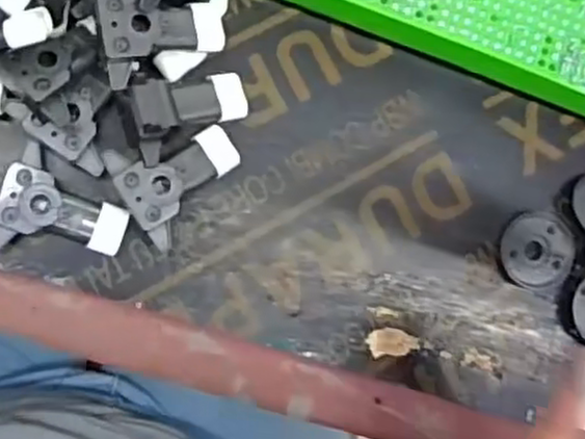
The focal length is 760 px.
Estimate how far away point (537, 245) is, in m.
0.427
